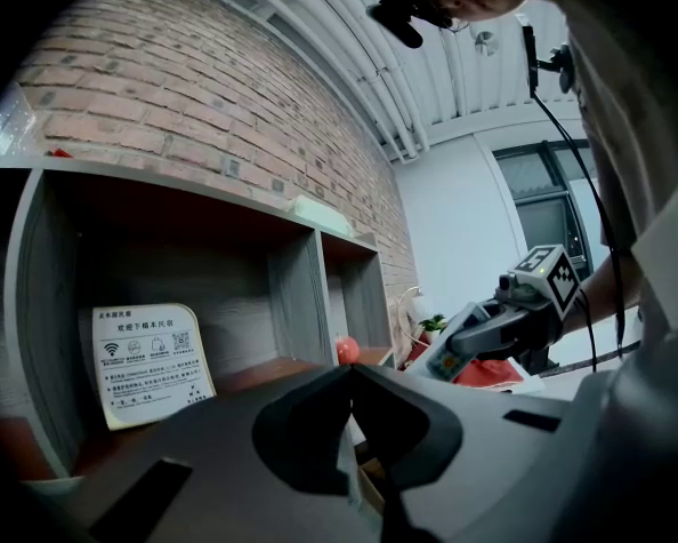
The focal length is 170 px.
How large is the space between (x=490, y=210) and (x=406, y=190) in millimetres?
916

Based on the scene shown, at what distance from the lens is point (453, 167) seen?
150.3cm

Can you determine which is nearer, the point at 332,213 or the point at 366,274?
the point at 332,213

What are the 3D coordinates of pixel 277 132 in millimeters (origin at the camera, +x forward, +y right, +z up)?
(415, -180, 406)

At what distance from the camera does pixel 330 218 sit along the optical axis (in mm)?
325

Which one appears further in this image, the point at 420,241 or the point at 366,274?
the point at 420,241

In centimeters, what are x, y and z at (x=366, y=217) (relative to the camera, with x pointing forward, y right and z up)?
(82.8, 13.7, 26.7)

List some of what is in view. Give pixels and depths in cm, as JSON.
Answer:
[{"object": "remote", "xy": [450, 354], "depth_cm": 17.2}]

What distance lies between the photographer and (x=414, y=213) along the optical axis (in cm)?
174.8

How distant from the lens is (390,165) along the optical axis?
6.054ft

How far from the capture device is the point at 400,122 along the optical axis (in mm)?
1148

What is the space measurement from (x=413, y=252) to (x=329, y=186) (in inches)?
56.22

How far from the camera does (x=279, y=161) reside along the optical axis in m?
0.407

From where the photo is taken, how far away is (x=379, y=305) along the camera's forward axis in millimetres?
455

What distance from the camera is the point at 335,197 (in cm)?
60.8

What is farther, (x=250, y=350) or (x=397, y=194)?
(x=397, y=194)

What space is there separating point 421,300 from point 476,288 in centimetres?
112.9

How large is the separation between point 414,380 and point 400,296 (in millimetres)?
1054
